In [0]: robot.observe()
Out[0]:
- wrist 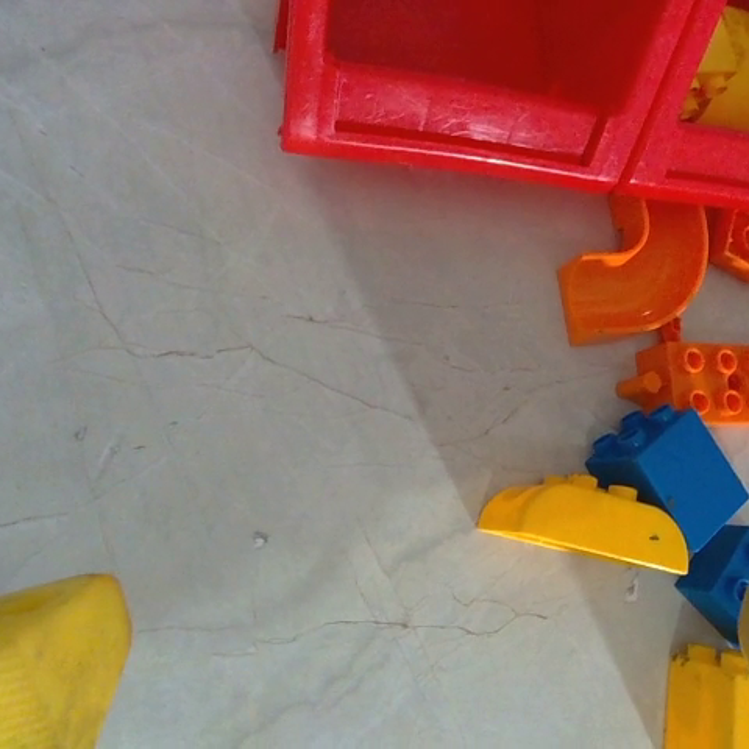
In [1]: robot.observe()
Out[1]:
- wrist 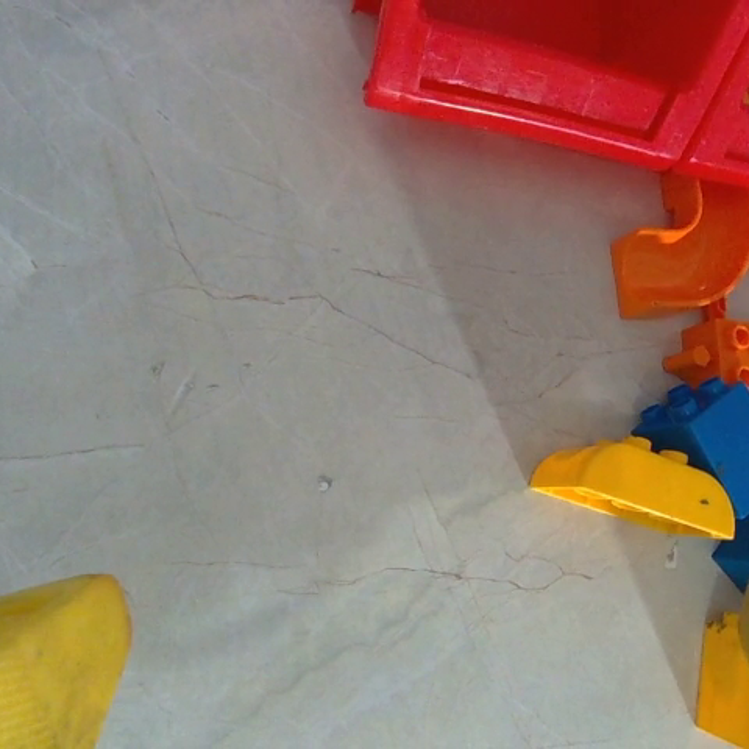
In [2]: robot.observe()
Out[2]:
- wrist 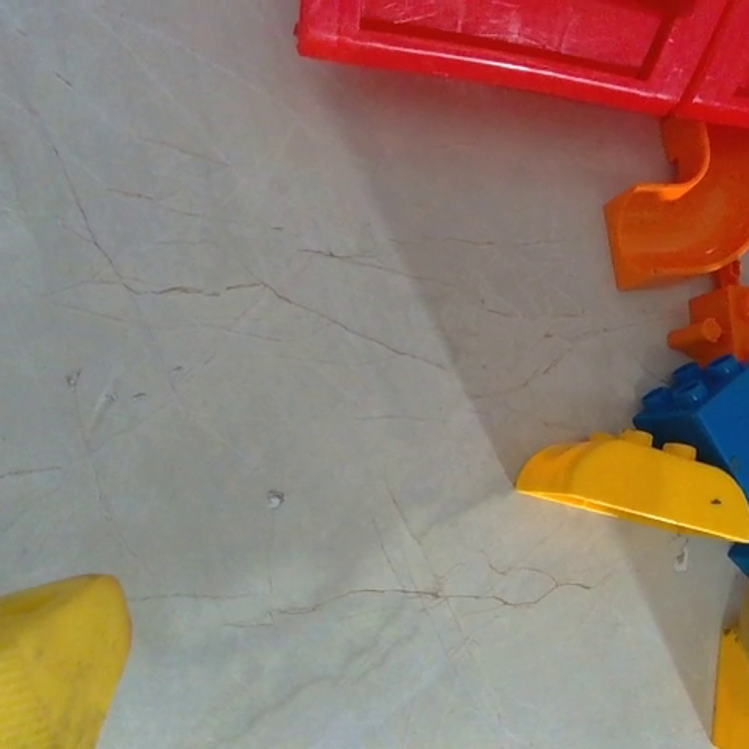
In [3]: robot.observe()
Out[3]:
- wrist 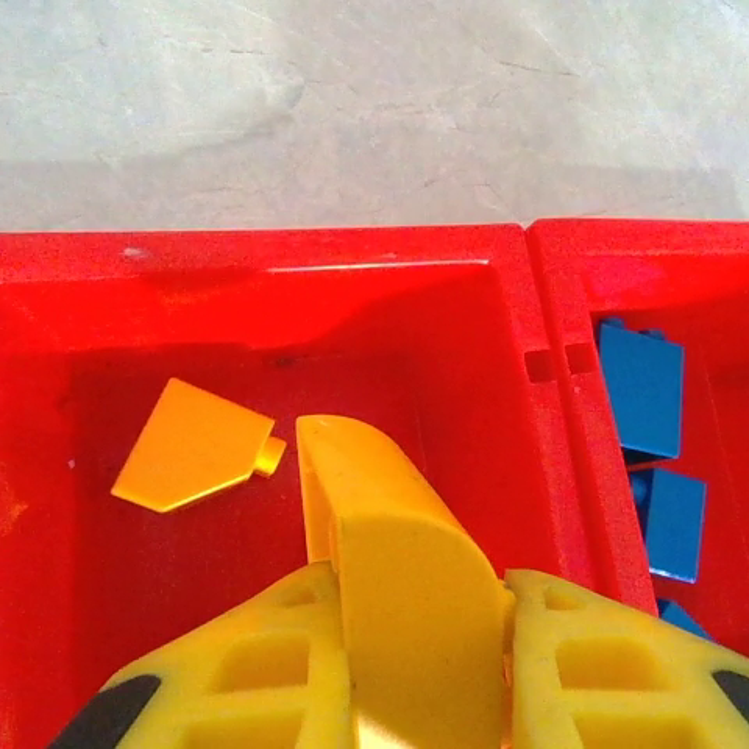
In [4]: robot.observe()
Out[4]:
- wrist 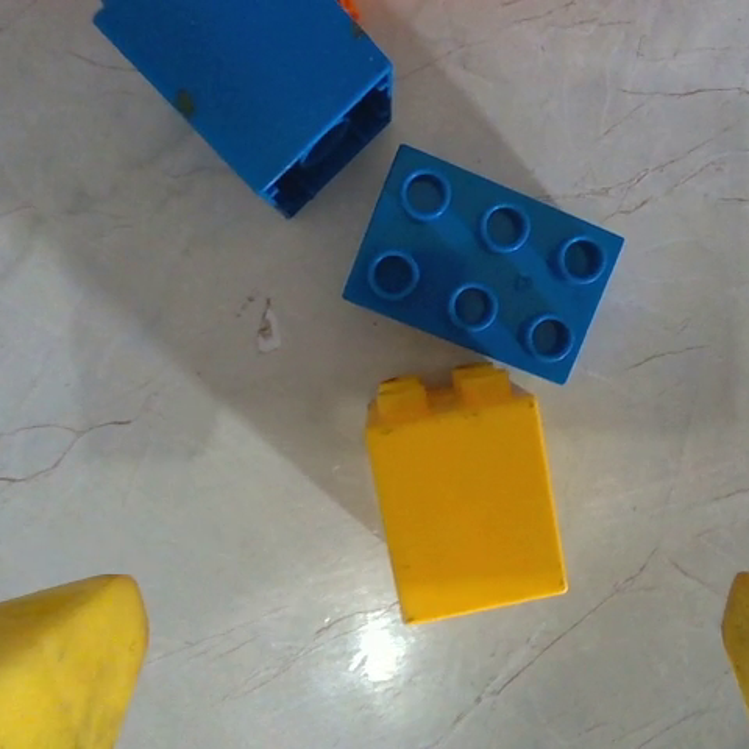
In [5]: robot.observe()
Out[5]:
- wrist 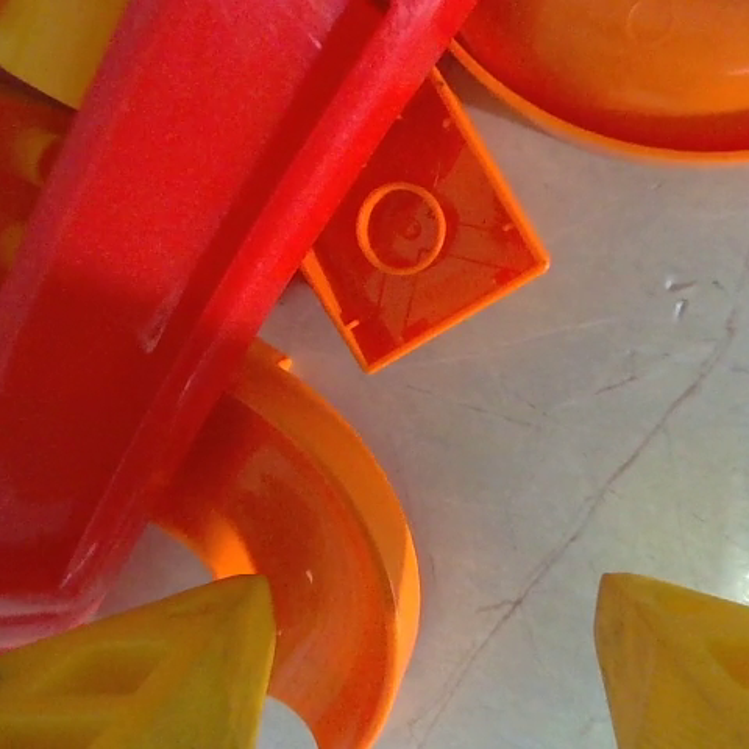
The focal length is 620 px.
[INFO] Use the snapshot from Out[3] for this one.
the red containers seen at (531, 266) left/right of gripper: right
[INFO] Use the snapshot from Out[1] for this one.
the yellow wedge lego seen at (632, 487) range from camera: 19.5cm
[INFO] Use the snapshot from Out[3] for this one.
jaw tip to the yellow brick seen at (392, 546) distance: 3.1cm
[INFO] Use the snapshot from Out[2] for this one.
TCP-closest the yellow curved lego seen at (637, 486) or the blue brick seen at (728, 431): the yellow curved lego
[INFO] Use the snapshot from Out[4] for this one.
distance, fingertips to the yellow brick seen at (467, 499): 2.3cm
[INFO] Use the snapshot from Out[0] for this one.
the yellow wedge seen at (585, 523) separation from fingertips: 10.9cm
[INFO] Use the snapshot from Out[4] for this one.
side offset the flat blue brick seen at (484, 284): right: 1.0cm
